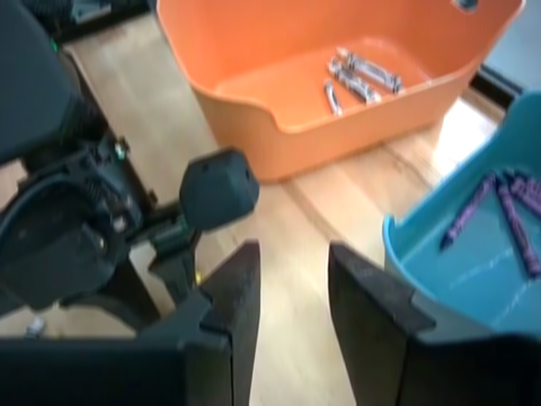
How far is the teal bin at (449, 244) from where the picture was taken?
292 millimetres

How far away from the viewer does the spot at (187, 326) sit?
60 millimetres

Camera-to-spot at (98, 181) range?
191 millimetres

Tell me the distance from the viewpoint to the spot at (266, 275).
292 millimetres

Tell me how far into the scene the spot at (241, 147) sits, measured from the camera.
290 millimetres

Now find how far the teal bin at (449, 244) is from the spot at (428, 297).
246 millimetres

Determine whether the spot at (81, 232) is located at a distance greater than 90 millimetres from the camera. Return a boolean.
true

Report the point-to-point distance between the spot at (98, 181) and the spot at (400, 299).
169 millimetres

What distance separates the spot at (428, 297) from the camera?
72 millimetres

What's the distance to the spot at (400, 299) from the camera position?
72 millimetres

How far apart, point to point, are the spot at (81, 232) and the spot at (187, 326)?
120 millimetres

